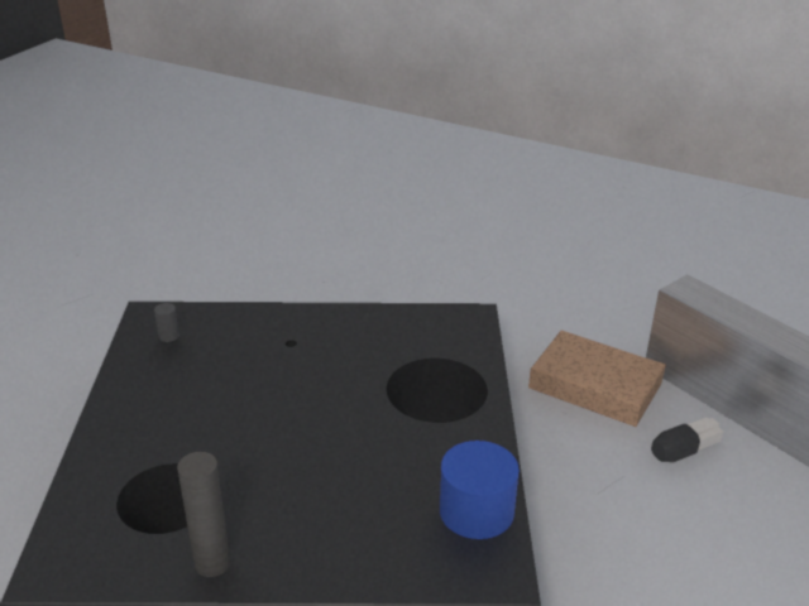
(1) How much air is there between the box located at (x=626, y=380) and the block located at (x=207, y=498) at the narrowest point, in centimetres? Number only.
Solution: 1.8
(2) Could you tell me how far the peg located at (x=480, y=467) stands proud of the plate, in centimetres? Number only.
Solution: 2.3
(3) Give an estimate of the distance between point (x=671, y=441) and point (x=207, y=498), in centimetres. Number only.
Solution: 23.1
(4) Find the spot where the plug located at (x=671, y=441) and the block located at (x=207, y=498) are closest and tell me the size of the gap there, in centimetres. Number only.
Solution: 7.1
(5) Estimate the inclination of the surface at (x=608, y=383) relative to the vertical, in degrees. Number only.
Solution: 90
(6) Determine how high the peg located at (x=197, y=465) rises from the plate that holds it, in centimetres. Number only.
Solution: 4.9
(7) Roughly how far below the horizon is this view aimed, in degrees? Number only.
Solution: 34
